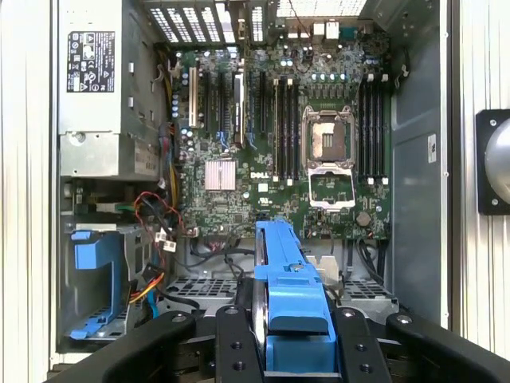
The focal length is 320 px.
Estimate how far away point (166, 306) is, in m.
0.391
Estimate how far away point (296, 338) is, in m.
0.101
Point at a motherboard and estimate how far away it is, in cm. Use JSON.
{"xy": [282, 125], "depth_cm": 46.6}
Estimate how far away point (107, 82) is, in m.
0.327
